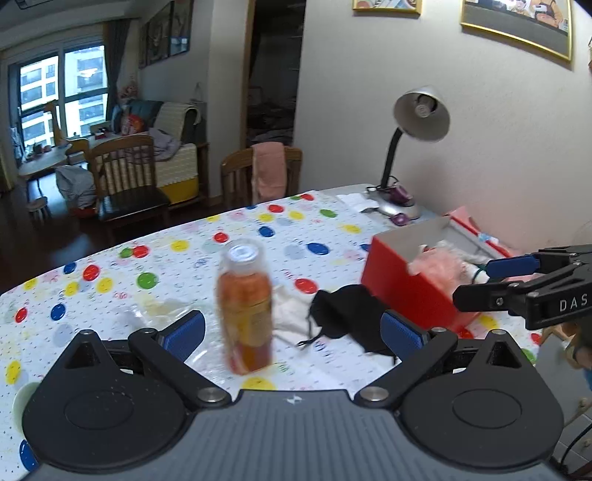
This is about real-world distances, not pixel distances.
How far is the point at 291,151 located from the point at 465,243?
0.920 meters

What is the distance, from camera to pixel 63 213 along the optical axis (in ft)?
6.721

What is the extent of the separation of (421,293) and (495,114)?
0.667 m

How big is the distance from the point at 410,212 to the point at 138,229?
1.653 metres

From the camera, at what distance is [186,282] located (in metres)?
0.483

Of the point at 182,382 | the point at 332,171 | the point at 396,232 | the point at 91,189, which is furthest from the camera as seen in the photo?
the point at 91,189

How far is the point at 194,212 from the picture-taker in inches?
80.87

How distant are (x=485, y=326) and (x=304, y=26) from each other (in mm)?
1333

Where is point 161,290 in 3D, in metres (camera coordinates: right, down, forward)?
(-0.238, 0.080, 0.458)

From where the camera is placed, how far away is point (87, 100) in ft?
9.979

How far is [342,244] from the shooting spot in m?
0.634

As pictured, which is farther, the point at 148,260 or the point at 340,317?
the point at 148,260

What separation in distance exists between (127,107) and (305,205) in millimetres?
3813

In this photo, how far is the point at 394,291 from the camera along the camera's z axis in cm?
44.4

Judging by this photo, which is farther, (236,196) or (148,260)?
(236,196)

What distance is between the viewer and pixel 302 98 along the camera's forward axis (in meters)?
1.168

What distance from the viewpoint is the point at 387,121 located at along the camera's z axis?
910 mm

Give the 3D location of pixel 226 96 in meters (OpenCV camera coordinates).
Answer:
(-0.519, -1.165, 1.896)

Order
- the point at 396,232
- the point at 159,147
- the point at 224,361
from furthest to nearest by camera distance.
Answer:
1. the point at 159,147
2. the point at 396,232
3. the point at 224,361

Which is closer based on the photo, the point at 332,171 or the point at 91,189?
the point at 332,171

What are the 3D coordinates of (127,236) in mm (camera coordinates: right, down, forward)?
(-1108, -67, 1614)

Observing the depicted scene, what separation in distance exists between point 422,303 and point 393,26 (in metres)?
0.949

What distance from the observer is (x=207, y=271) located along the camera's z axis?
513mm
